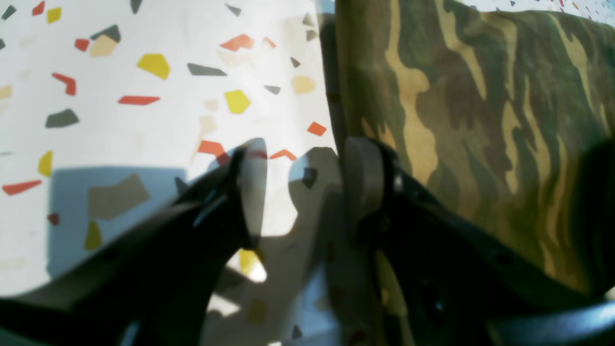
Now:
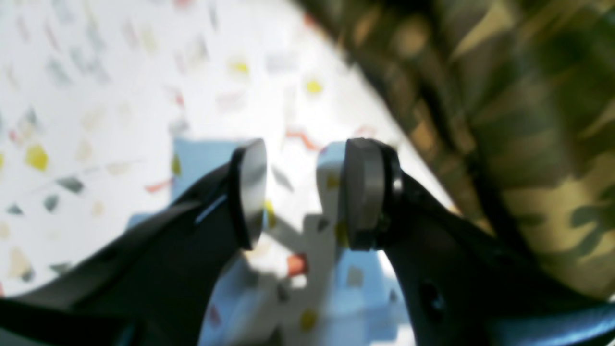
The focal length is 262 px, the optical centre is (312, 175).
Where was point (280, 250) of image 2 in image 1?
hidden
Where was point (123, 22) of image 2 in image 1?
out of view
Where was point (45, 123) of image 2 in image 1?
out of view
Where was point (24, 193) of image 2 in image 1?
out of view
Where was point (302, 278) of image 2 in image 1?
hidden
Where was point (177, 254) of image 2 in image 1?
on the gripper
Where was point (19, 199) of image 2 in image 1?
out of view
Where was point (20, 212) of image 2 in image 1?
out of view
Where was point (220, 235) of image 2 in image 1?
on the gripper
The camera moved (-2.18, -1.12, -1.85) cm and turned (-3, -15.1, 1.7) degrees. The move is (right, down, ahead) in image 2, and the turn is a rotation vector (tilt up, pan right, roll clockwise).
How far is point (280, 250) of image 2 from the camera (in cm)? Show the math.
In image 1: hidden, so can't triangulate
Estimated depth ≈ 10.9 cm
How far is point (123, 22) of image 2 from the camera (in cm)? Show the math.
In image 1: out of view, so can't triangulate
Estimated depth ≈ 11.9 cm
